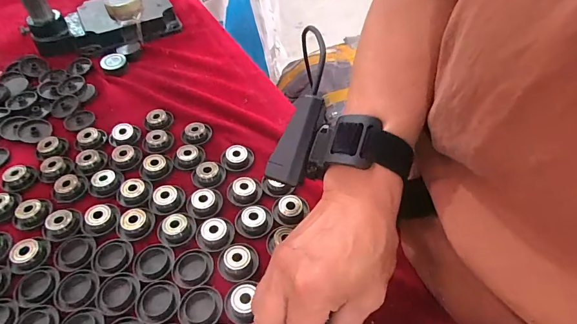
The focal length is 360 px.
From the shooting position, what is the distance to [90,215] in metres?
0.32

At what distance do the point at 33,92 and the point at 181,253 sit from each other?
0.31 m

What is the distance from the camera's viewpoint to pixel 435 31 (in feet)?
0.76

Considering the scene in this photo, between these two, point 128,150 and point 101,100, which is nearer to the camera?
point 128,150

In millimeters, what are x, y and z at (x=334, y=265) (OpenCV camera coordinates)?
(26, 58, 202)

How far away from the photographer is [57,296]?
283mm

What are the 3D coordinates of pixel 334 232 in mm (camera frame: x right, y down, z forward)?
(27, 42, 215)

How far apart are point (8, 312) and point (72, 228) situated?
0.07 meters

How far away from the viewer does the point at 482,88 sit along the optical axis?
0.523 feet

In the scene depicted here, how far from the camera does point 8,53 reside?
0.53m

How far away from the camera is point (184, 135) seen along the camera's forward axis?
395 mm

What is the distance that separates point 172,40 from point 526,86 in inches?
19.26

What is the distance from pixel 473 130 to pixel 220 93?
32.9 centimetres

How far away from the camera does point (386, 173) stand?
0.22 m

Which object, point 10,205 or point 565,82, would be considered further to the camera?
point 10,205

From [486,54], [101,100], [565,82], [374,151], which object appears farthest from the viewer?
[101,100]

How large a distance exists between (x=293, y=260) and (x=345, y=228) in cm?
3.6

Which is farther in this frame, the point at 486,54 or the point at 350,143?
the point at 350,143

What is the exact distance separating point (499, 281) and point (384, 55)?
15.1cm

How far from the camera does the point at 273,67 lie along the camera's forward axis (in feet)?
3.71

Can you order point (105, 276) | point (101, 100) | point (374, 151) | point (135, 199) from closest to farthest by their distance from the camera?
point (374, 151), point (105, 276), point (135, 199), point (101, 100)

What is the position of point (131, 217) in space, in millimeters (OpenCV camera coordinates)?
(-139, 49, 320)

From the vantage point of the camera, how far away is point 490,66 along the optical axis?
5.96 inches
